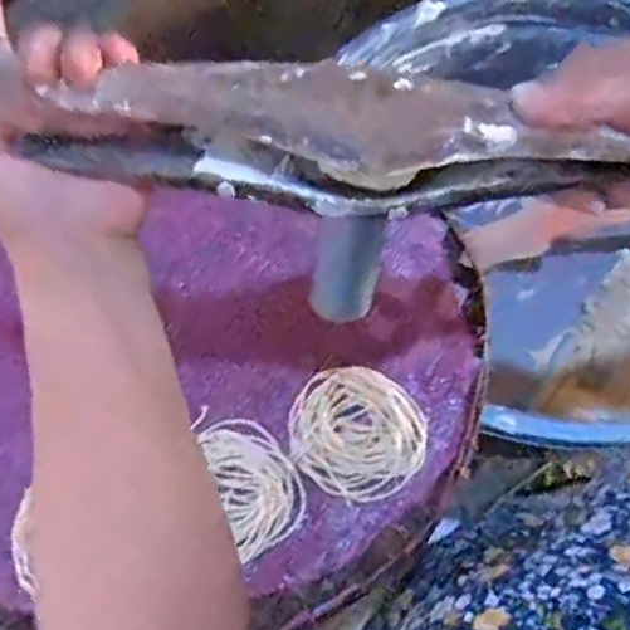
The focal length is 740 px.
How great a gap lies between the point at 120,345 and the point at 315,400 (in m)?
0.144

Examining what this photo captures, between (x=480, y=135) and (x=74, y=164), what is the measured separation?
6.84 inches

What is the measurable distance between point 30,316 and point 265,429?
164 mm

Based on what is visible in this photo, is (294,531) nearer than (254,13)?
Yes

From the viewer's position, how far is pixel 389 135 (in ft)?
0.990

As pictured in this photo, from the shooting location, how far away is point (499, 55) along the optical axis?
68.1 cm

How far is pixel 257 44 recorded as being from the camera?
0.927 m

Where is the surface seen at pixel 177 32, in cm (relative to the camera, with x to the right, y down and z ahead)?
(-16.4, -33.8, 87.6)

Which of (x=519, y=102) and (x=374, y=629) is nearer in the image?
(x=519, y=102)

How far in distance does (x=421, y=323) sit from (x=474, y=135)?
0.558ft

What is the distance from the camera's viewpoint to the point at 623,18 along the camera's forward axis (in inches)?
25.09

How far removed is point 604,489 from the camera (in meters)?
0.352

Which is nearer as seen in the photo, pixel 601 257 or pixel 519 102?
pixel 519 102

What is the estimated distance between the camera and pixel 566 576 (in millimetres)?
300

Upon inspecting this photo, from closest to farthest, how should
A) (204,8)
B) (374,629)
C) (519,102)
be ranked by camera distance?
1. (519,102)
2. (374,629)
3. (204,8)

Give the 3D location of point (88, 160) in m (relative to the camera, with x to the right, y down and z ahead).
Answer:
(-0.099, -0.067, 0.320)

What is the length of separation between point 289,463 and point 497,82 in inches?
17.89

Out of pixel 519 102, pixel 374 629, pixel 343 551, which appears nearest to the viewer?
pixel 519 102

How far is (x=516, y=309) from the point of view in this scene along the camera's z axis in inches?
28.02

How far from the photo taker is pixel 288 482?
41.3 cm

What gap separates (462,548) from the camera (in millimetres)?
446

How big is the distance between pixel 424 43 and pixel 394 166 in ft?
1.333

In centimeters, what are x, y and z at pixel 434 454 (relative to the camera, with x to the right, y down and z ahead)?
(6.7, 7.8, 41.4)
